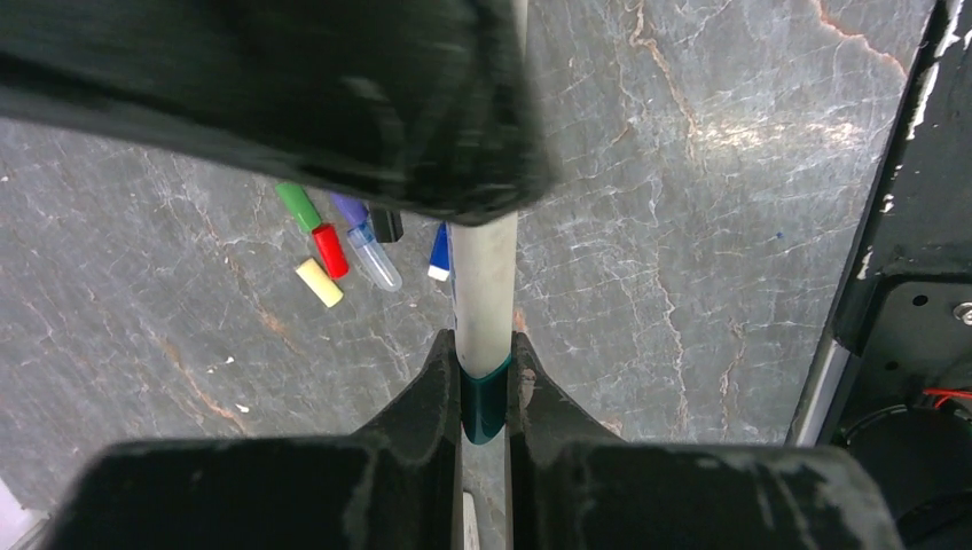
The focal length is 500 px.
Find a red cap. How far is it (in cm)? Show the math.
Location: (326, 235)
Opposite edges: (321, 226), (341, 276)
Size in pixels = √((341 - 321)² + (276 - 226)²) = 54 px
True size ≈ 3.2 cm
Distance = focal length × true size / size in pixels = 500 × 3.2 / 54 = 29.6 cm
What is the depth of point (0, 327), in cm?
38.6
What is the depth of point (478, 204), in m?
0.06
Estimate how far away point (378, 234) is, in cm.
27.4
